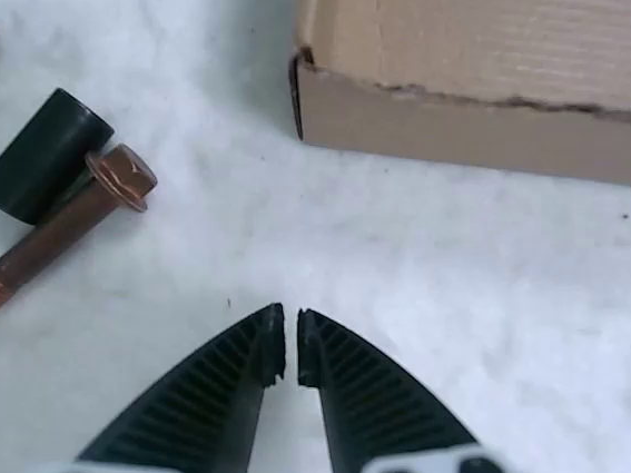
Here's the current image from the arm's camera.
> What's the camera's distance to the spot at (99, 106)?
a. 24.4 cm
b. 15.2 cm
b
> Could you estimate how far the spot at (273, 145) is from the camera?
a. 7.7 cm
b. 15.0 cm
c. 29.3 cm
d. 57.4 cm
b
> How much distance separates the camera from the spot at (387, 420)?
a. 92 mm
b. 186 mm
a
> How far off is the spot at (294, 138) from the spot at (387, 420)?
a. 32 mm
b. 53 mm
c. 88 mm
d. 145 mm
c
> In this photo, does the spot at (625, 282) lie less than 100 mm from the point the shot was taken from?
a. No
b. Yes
a
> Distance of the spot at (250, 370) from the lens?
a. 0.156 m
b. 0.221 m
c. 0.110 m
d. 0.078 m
c
